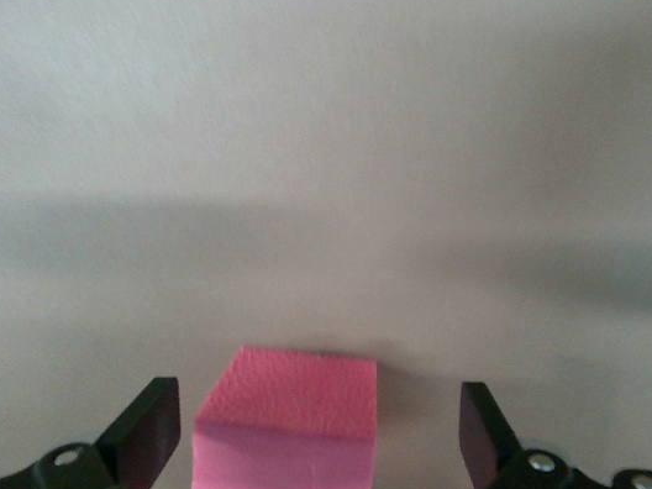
What is the current distance between the fingertips and the pink cube seen at (x=288, y=436)? No need to be exact.
Answer: around 2 centimetres
